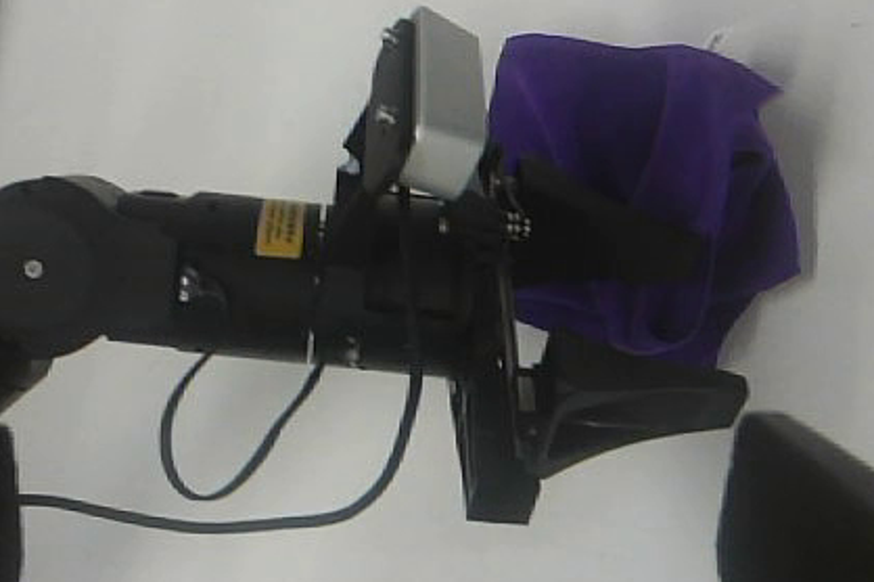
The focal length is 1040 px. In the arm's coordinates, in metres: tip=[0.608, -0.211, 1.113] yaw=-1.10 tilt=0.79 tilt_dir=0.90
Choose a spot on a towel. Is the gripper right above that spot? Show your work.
Towel: pixel (651, 168)
Where the gripper would land: (685, 562)
Error right in the picture ≈ 0.006 m (measured parallel to the ground, though from here the point appears left of the landing spot)
Error up in the picture ≈ 0.171 m
Picture right, in the arm's axes = (cos(yaw), sin(yaw)) = (cos(-1.10), sin(-1.10)) = (0.454, -0.891)
Picture up, in the arm's axes = (-sin(yaw), cos(yaw)) = (0.891, 0.454)
Move = error right × picture right + error up × picture up = 0.006 × (0.454, -0.891) + 0.171 × (0.891, 0.454) = (0.155, 0.072) m
Target = tip + move = (0.608, -0.211) + (0.155, 0.072) = (0.763, -0.139) m
Length of the move = √(0.155² + 0.072²) = 0.171 m
Lined up (within 0.02 m)? 0.171 ≥ 0.02, so no
